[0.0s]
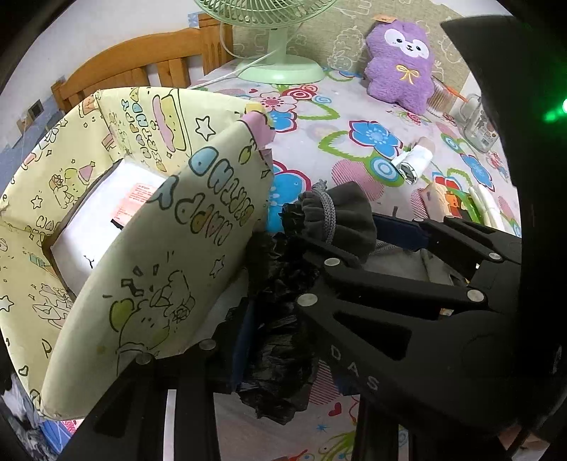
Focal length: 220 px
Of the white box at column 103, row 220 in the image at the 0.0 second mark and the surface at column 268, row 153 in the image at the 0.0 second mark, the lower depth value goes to the surface at column 268, row 153 in the image at the 0.0 second mark.
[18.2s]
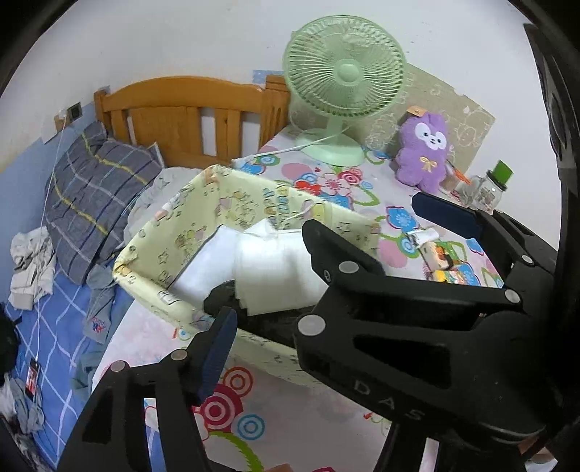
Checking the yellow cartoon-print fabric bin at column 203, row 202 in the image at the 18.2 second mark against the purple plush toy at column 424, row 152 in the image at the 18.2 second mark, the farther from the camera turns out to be the purple plush toy.
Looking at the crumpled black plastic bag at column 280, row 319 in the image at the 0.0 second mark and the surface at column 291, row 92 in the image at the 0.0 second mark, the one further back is the surface at column 291, row 92 in the image at the 0.0 second mark.
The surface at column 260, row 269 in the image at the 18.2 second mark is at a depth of 7.2 inches.
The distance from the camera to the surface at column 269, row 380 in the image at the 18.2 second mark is 7.8 inches.
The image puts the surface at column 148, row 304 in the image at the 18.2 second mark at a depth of 5.7 inches.
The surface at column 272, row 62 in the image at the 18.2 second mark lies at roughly 17.3 inches from the camera.
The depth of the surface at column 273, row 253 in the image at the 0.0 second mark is 4.5 inches.
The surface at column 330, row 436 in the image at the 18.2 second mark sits 6.6 inches from the camera.
